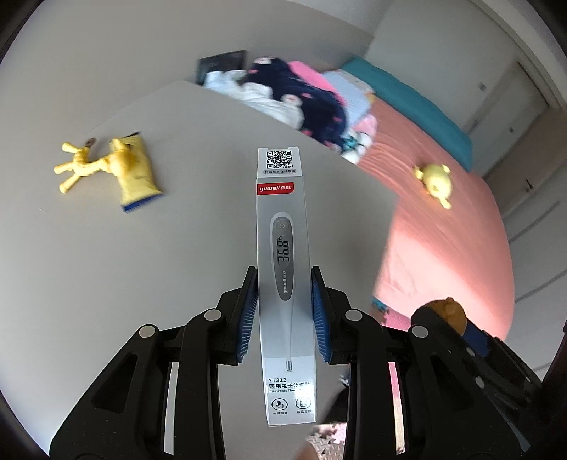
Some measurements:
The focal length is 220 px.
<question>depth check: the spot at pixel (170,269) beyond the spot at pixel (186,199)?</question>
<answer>no</answer>
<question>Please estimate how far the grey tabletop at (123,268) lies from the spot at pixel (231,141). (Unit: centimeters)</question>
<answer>21.1</answer>
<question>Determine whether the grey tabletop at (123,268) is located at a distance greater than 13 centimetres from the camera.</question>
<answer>yes</answer>
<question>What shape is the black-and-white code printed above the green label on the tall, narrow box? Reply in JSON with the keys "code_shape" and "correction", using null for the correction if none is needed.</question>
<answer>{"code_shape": "square", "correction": "The label below the code is red, not green."}</answer>
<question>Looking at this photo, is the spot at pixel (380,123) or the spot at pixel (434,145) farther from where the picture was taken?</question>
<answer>spot at pixel (434,145)</answer>
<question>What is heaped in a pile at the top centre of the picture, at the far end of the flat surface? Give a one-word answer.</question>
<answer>Clothes</answer>
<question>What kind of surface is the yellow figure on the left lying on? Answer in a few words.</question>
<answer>A plain grey tabletop</answer>
